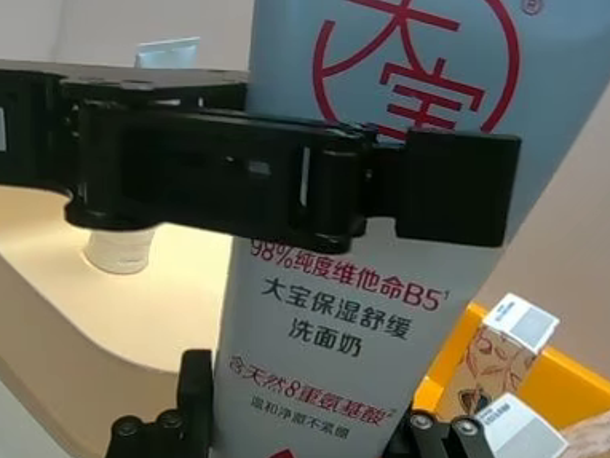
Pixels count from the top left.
Using depth, how far is point (206,264) from point (580,59)? (Unit: cm)
Answer:
~43.2cm
Does the camera see point (388,257) at a greater distance than point (598,173)? (yes/no)
Answer:
no
Say whether point (8,75) is located less than 30cm from the camera that shot this. (yes/no)
Answer:
yes
How far is point (5,316) from me, looking through this camera? (Unit: cm)
Answer:
~32.5cm
What's the distance from my viewpoint to point (580,59)? (Unit: cm)
Answer:
~11.9cm
I'd like the distance from the camera to point (206,264). (Unit: cm)
Answer:
~52.5cm
